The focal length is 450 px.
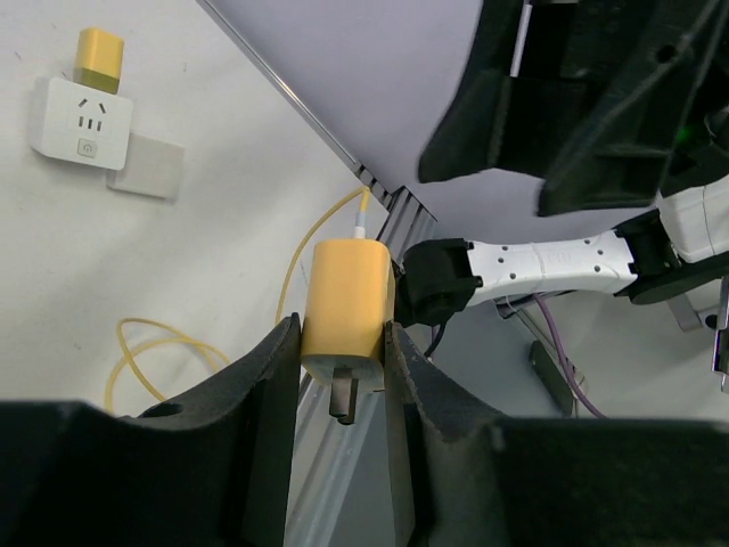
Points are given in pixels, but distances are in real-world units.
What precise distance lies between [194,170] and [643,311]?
81.6 cm

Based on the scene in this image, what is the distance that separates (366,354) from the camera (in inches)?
5.31

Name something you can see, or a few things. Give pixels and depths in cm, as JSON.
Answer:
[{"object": "white socket block", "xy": [80, 117], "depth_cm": 34.4}, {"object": "plug", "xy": [347, 299], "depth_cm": 14.2}]

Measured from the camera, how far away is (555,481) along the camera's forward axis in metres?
0.031

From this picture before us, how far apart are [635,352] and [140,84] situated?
96.6 cm

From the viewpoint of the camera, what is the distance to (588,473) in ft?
0.102

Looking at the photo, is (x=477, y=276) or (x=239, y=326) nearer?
(x=239, y=326)

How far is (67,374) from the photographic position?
0.327 meters

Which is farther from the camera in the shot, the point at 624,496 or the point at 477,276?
the point at 477,276

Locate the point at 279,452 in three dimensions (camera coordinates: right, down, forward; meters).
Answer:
(-0.018, 0.038, 0.097)

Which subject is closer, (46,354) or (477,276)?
(46,354)

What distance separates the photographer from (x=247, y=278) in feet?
1.568

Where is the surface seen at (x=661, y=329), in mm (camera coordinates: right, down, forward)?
(573, 102, 847)

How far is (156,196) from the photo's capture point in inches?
17.39

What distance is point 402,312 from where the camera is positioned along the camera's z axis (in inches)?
20.47

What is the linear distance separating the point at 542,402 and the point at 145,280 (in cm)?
71.3

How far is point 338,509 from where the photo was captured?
43.4 cm

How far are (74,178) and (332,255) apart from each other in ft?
1.161
